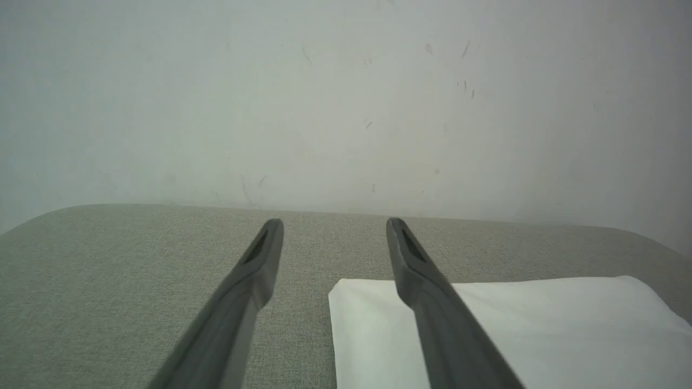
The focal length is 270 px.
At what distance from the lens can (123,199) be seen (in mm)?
547

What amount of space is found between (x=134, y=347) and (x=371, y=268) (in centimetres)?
22.0

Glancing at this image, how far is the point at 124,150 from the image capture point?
1.634ft

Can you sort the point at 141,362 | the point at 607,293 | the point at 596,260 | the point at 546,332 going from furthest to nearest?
the point at 596,260
the point at 607,293
the point at 546,332
the point at 141,362

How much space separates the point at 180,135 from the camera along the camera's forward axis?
0.491 metres

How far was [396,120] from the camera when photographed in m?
0.493

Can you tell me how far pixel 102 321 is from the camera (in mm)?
213

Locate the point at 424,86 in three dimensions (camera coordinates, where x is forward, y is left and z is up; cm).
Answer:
(46.6, -14.1, 21.3)

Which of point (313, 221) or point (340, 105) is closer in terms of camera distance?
point (313, 221)

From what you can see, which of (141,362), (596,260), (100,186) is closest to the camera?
(141,362)

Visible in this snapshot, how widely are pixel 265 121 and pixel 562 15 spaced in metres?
0.541

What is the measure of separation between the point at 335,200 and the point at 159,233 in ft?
1.059

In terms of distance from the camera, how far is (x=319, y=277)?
279mm

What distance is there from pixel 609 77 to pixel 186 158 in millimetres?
819

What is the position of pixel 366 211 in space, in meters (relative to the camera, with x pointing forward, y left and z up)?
(0.584, -0.047, -0.011)

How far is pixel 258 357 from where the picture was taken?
19.8 centimetres

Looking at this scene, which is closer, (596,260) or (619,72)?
(596,260)

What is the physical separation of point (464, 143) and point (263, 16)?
0.418 metres

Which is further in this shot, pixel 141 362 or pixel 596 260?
pixel 596 260

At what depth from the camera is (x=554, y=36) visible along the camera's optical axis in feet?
1.420

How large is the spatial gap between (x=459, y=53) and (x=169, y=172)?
1.922 ft

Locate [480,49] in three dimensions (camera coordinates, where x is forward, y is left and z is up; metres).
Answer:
(0.441, -0.231, 0.268)

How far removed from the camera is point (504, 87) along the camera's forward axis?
470 millimetres
